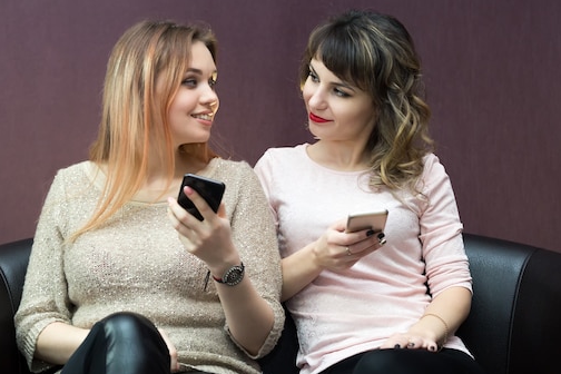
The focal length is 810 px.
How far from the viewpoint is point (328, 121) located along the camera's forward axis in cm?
192

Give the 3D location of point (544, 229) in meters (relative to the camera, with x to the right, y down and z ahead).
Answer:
(0.90, 0.15, 2.80)

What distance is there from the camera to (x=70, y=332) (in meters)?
1.66

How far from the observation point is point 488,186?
111 inches

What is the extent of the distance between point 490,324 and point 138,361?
3.20 ft

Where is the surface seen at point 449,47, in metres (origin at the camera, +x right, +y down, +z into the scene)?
(0.58, -0.48, 2.80)

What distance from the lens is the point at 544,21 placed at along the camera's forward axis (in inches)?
108

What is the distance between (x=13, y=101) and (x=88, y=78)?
250mm

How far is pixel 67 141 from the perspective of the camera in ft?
8.65

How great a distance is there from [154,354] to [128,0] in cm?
159

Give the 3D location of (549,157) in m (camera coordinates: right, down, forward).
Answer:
(0.91, -0.10, 2.79)

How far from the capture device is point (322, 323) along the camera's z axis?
6.07 feet

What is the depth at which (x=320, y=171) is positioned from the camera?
198cm

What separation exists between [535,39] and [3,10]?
174 cm

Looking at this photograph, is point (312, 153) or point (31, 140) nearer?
point (312, 153)

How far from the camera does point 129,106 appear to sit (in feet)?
5.88

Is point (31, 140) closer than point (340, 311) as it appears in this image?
No

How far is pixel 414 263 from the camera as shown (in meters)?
1.93

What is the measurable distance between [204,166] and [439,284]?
2.02ft

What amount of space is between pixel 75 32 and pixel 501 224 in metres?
1.58
